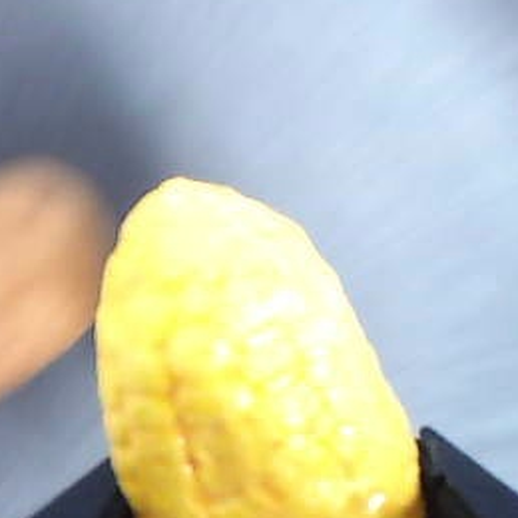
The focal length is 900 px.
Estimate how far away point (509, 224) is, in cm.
33.6
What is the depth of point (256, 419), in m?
0.119
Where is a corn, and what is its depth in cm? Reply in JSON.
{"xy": [265, 453], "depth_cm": 12.0}
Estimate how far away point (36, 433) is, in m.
0.291
